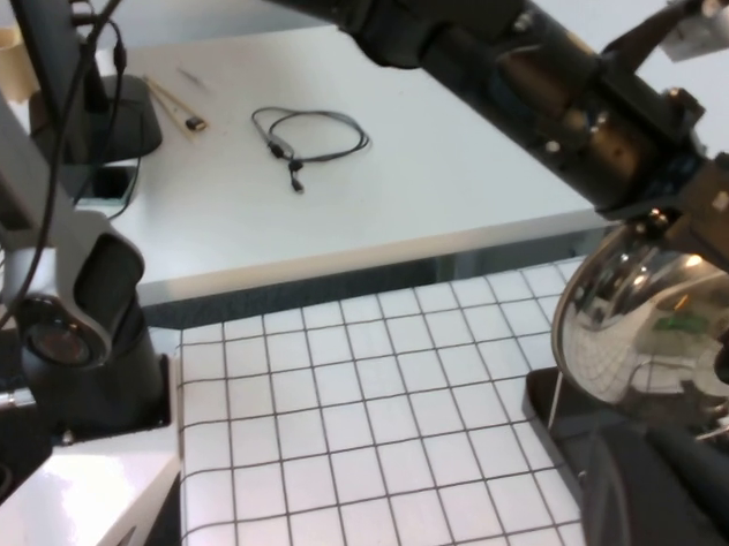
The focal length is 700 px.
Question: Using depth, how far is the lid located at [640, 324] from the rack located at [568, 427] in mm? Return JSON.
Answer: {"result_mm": 195}

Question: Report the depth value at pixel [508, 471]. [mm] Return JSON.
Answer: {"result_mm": 564}

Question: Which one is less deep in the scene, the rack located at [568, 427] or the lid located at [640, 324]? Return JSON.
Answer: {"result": "lid"}

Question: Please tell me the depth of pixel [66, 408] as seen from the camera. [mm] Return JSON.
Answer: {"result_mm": 553}

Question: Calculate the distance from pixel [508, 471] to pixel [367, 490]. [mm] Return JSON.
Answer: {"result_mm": 115}

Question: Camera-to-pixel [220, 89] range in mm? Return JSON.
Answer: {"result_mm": 1022}

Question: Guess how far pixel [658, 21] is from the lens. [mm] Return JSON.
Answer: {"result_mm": 332}

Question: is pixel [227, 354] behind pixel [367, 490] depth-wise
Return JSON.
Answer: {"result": true}

